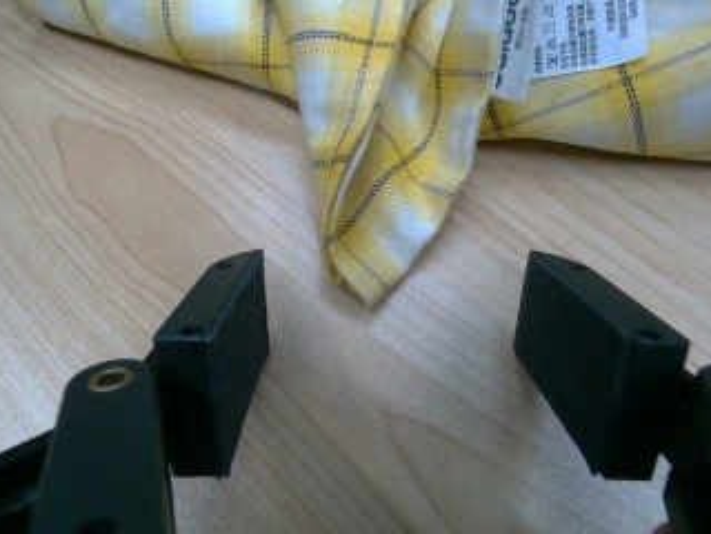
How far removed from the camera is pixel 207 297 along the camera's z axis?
7.5 cm

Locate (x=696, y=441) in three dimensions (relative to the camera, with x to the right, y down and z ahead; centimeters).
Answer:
(4.2, 2.2, 6.0)

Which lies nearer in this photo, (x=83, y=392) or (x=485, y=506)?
(x=83, y=392)

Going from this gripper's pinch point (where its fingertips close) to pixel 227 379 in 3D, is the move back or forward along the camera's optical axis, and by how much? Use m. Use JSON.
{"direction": "back", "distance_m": 0.041}

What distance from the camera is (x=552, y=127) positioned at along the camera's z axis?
12.5 centimetres

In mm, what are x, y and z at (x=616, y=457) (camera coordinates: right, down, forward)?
(37, 27, 70)

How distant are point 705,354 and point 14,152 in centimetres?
18.5

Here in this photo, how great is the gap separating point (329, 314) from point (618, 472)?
0.063 m

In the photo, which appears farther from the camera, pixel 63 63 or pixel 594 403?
pixel 63 63

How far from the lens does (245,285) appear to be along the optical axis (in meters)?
0.080

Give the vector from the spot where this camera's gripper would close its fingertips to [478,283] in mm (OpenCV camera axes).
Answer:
(23, -2, 4)

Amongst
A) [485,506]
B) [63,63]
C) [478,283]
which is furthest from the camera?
[63,63]

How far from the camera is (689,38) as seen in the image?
110 mm

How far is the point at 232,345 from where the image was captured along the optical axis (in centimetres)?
7.3

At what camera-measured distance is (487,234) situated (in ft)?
0.406

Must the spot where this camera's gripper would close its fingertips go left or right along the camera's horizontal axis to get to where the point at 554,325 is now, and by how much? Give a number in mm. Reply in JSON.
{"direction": "right", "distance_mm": 27}

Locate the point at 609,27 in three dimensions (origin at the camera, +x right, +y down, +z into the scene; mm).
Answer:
(61, -57, 116)

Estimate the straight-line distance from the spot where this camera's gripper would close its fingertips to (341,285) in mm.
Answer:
10

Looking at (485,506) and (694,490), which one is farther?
(485,506)

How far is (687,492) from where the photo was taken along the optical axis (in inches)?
2.44

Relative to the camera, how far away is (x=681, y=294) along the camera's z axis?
0.116 metres

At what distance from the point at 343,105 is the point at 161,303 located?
2.46 inches

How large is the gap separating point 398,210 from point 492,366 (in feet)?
0.140

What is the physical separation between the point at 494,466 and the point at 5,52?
0.627 feet

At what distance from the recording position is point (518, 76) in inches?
4.46

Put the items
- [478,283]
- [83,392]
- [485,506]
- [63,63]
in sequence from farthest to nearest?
[63,63], [478,283], [485,506], [83,392]
